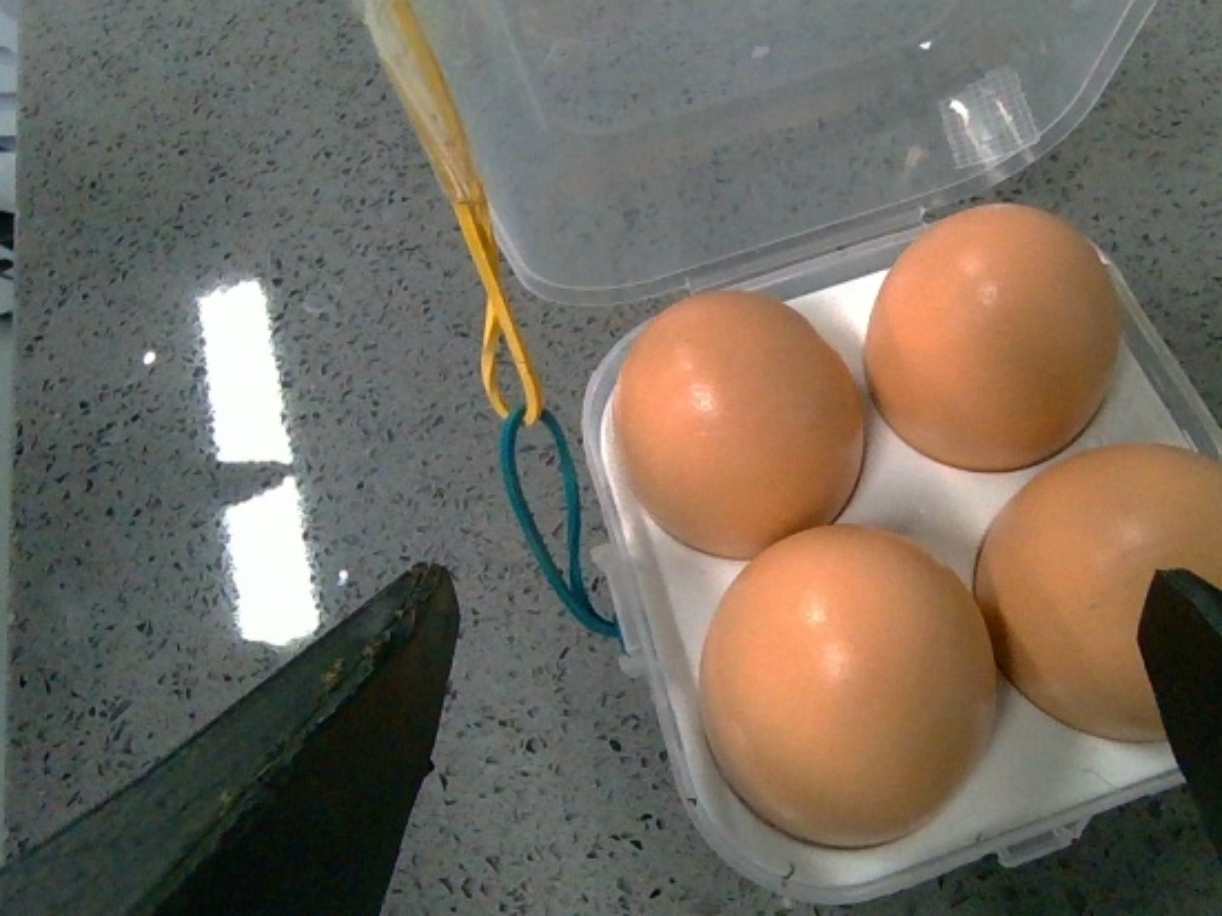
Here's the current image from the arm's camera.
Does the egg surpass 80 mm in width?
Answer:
Nope
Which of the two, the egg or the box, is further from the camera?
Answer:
The box
